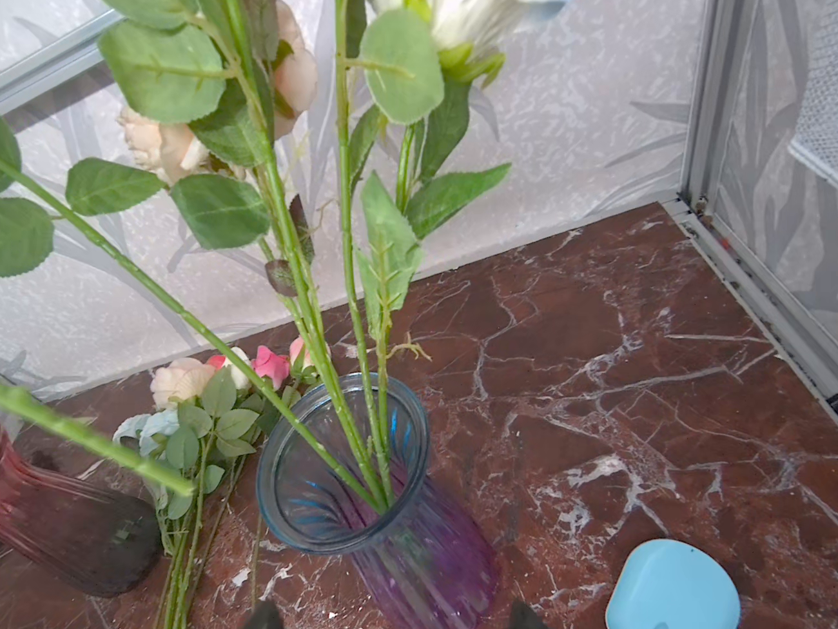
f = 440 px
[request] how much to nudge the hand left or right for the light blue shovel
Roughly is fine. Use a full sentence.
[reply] Compared with the fingertips, the light blue shovel sits off to the side by 0.21 m right.
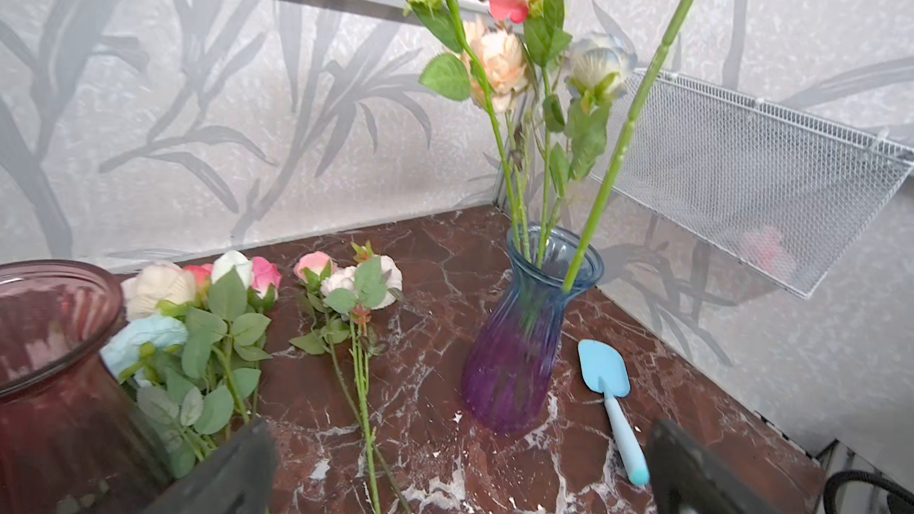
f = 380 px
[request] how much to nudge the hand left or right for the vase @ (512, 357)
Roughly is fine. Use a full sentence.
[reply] Compared with the fingertips, the vase @ (512, 357) sits off to the side by 0.06 m right.
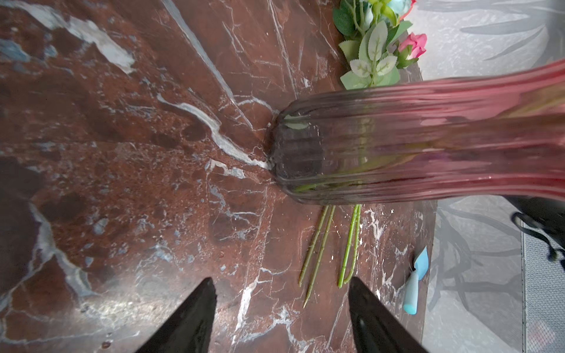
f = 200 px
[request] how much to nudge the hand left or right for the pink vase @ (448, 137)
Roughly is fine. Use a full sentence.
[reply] Compared with the fingertips, the pink vase sits off to the side by 0.09 m right.
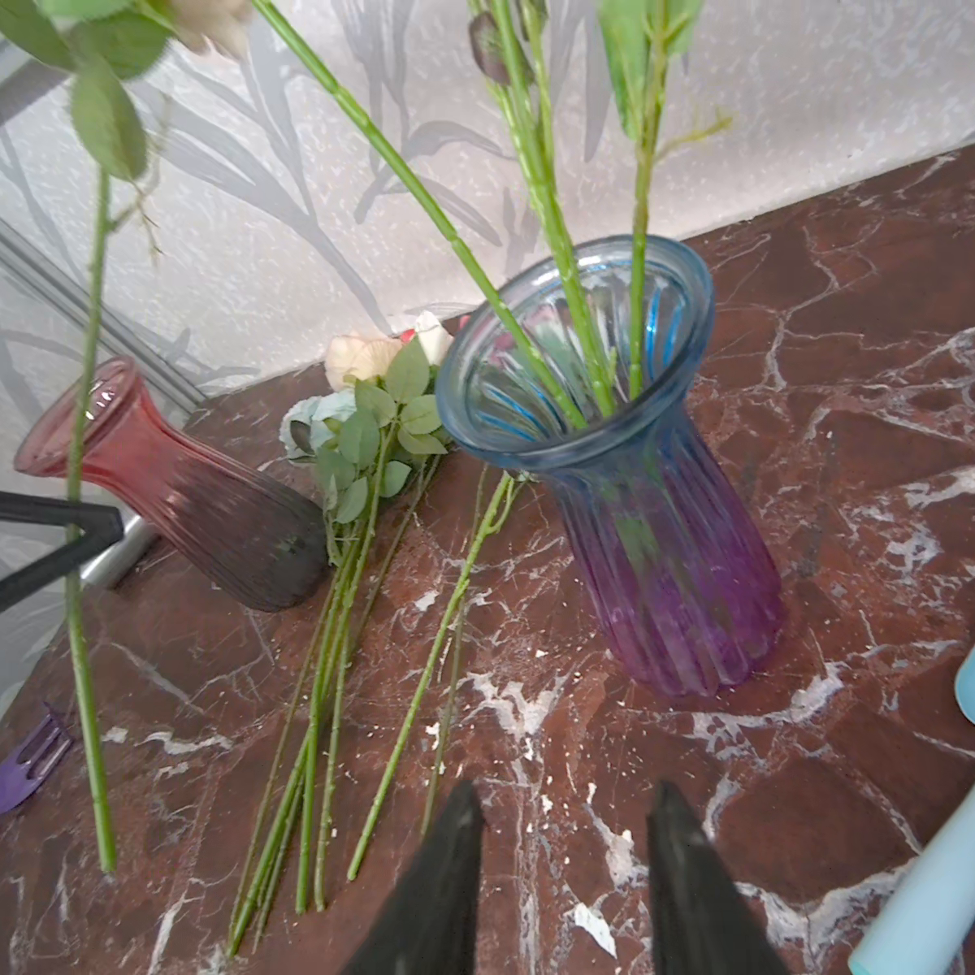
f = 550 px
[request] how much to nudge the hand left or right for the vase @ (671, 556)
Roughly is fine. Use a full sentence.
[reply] Compared with the fingertips, the vase @ (671, 556) sits off to the side by 0.05 m right.
